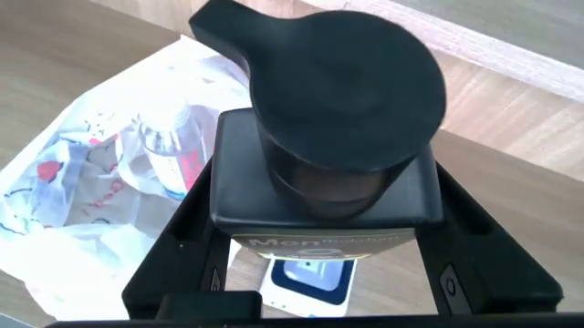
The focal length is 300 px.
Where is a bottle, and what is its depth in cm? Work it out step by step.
Pixel: (171, 136)
Endpoints: (146, 153), (200, 133)
Apparent span = sqrt((200 - 146)**2 + (153 - 133)**2) = 58 px
True span ~ 5.1 cm
Depth = focal length * true span / apparent span = 300 * 5.1 / 58 = 26.4 cm
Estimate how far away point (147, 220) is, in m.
0.361
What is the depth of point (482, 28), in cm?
21.0
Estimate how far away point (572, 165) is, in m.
0.470
